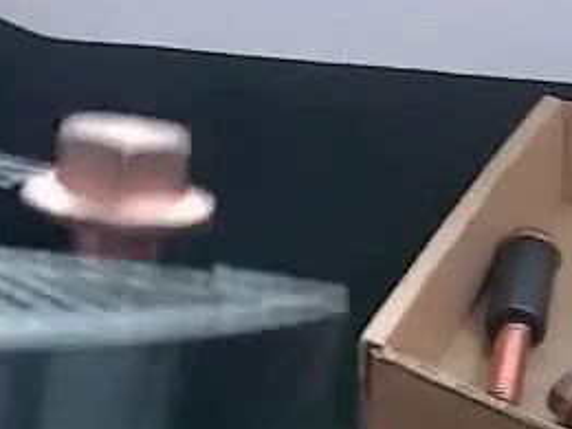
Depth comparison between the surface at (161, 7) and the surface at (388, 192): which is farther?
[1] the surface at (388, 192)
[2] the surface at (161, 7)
[2] the surface at (161, 7)
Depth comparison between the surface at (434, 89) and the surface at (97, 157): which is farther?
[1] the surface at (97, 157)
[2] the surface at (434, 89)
[2] the surface at (434, 89)
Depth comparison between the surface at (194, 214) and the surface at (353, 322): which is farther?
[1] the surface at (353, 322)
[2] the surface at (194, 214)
[1] the surface at (353, 322)
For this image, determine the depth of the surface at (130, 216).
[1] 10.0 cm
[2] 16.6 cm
[1] 10.0 cm
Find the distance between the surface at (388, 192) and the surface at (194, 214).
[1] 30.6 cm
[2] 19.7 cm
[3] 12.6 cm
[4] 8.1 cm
[1] 30.6 cm
